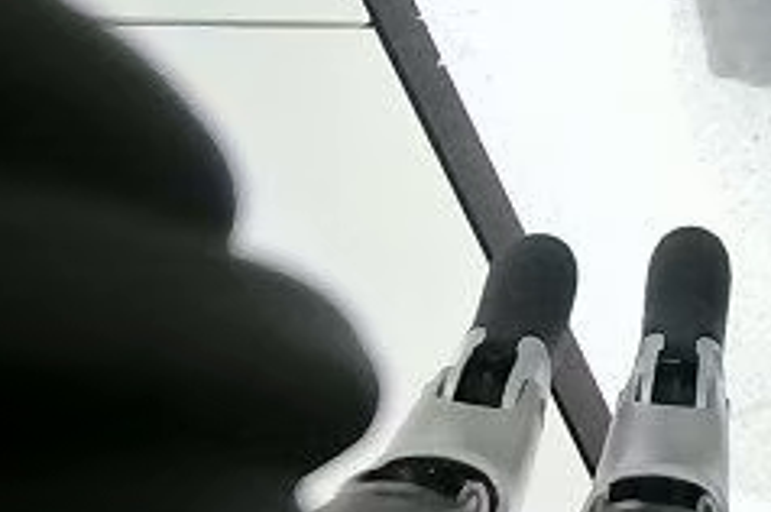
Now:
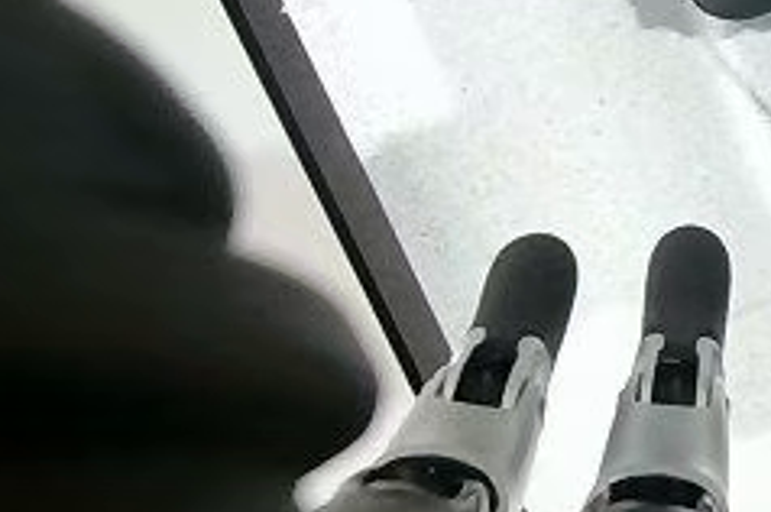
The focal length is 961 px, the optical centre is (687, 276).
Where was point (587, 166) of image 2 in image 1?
[742, 205]
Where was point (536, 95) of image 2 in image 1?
[688, 134]
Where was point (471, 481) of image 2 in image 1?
on the gripper
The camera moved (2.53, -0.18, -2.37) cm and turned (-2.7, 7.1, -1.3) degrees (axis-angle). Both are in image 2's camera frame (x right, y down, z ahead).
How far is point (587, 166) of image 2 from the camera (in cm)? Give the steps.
Match in image 1: (742, 205)
Lens distortion: small
Corrected for the turn = (742, 205) rotated by (2.7, -7.1, 1.3) degrees = (625, 159)
Disparity in x = 625 − 587 = 38 px
Pixels from centre = 625 − 687 = -62 px
Depth = (focal length × move right − pixels from centre × move ahead) ÷ disparity = (961 × 2.53 − (-62) × (-2.37)) ÷ 38 = (2431.33 − 146.94) ÷ 38 = 2284.39 ÷ 38 = 60.1 cm
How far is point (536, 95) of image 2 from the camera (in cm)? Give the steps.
Match in image 1: (688, 134)
Lens distortion: small
Corrected for the turn = (688, 134) rotated by (2.7, -7.1, 1.3) degrees = (572, 85)
Disparity in x = 572 − 536 = 36 px
Pixels from centre = 572 − 687 = -115 px
Depth = (focal length × move right − pixels from centre × move ahead) ÷ disparity = (961 × 2.53 − (-115) × (-2.37)) ÷ 36 = (2431.33 − 272.55) ÷ 36 = 2158.78 ÷ 36 = 60.0 cm
